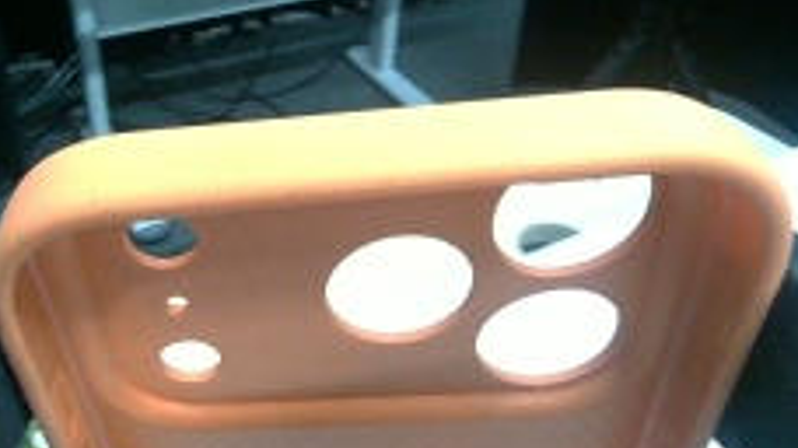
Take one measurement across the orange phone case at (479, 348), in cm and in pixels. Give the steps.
True size: about 7.4 cm
Edge pixels: (5, 348), (750, 348)
Size in pixels = 750 - 5 = 745 px
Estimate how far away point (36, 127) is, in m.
1.792
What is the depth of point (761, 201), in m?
0.066
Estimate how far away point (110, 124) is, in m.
1.808
